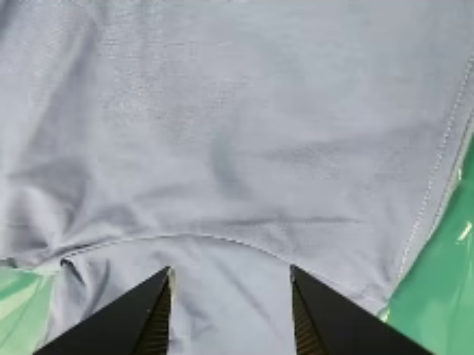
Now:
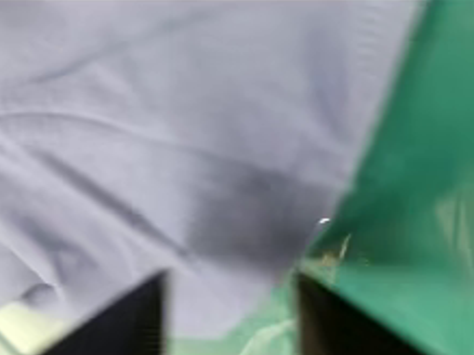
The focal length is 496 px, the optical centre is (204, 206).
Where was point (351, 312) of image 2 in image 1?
on the gripper
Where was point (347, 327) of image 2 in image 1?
on the gripper
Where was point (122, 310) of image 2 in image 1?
on the gripper
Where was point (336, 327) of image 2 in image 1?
on the gripper
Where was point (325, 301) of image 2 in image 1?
on the gripper
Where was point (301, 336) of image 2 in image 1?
on the gripper
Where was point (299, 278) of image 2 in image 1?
on the gripper
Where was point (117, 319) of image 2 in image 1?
on the gripper
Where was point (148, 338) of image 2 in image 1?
on the gripper
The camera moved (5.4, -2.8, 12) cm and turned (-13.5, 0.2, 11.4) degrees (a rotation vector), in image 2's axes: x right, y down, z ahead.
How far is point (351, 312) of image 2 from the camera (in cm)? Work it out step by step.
Match in image 1: it moves with the camera, so can't triangulate
Depth by eye ≈ 12.8 cm
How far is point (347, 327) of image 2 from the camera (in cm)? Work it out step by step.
Match in image 1: it moves with the camera, so can't triangulate
Depth by eye ≈ 12.0 cm
